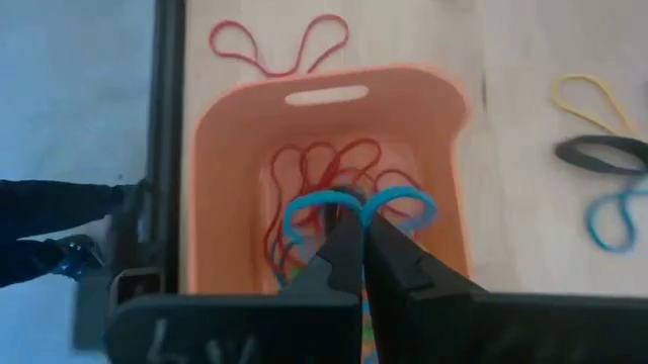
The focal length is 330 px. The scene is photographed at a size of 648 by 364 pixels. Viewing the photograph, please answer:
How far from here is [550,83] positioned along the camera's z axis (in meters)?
0.24

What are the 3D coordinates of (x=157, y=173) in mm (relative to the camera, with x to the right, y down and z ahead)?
(-131, -6, 260)

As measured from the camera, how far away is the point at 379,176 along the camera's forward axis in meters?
0.24

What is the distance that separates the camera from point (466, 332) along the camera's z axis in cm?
4.1

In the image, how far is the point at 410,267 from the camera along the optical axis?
0.236ft

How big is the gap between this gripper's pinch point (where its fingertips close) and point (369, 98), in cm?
11.4

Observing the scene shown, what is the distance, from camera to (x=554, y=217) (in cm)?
22.6

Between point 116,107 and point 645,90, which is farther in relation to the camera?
point 116,107

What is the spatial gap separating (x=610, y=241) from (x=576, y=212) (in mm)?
27

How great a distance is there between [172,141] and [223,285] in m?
0.13

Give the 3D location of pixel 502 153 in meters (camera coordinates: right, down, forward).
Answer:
(0.131, -0.020, 0.238)

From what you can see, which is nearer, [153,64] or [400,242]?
[400,242]

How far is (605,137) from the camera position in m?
0.22

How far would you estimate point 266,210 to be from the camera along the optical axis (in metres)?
0.24

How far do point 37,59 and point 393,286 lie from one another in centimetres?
126.7

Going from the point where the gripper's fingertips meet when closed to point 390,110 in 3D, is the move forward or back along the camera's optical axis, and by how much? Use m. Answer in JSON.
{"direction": "forward", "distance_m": 0.100}

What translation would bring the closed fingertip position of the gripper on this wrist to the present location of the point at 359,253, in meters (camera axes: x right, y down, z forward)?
(-0.002, -0.001, -0.030)

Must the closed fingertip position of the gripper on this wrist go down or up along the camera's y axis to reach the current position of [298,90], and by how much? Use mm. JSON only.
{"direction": "up", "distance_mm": 69}

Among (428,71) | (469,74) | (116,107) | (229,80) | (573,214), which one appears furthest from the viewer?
(116,107)

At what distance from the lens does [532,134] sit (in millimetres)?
238

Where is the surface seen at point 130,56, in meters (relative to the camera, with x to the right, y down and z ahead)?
(-0.527, -0.342, 0.894)

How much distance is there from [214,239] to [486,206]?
0.18 m

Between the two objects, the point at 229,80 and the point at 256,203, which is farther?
the point at 229,80

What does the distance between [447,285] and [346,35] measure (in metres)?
0.25

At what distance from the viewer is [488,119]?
0.799ft

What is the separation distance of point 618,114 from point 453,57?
0.406 ft

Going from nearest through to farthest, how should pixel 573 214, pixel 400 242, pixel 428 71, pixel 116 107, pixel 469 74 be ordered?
pixel 400 242 < pixel 428 71 < pixel 573 214 < pixel 469 74 < pixel 116 107
